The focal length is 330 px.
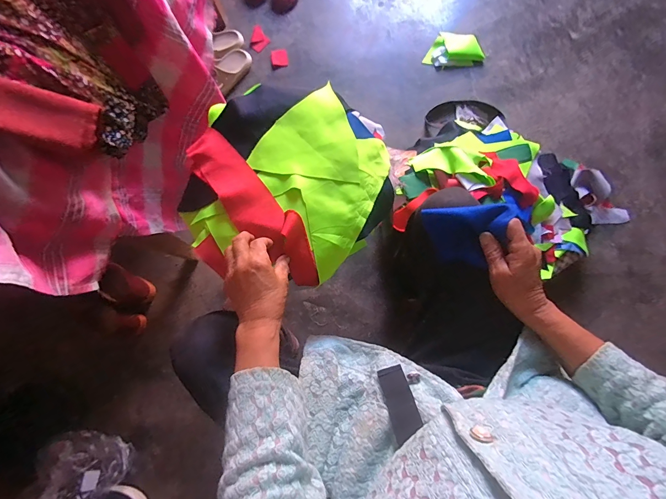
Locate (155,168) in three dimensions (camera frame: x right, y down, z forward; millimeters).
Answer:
(-375, -171, 700)

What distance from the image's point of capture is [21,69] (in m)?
0.43

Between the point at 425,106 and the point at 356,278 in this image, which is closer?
the point at 356,278

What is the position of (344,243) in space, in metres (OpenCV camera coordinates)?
(0.017, -0.010, 0.499)

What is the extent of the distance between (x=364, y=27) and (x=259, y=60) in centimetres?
36.3

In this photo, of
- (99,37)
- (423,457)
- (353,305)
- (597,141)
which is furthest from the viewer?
(597,141)

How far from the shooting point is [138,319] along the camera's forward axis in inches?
34.59

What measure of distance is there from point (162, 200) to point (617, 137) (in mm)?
1321

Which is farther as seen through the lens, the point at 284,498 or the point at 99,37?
the point at 99,37

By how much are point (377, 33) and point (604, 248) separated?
3.111ft

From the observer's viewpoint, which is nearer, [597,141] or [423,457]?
[423,457]

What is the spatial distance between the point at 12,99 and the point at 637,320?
54.08 inches

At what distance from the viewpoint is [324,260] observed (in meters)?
0.50

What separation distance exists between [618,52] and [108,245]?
1.62m

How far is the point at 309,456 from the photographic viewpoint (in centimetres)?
41.0

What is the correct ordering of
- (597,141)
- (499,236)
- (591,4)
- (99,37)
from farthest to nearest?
(591,4) > (597,141) > (99,37) > (499,236)

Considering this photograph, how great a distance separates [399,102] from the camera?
103.8 centimetres

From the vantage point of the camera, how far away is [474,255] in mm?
442

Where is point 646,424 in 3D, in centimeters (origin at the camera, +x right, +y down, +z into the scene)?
(32.3, 18.1, 34.1)

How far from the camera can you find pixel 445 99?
1041 mm

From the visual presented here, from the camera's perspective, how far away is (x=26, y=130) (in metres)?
0.42

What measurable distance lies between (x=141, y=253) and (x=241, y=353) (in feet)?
2.12

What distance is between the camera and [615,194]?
95.3 centimetres
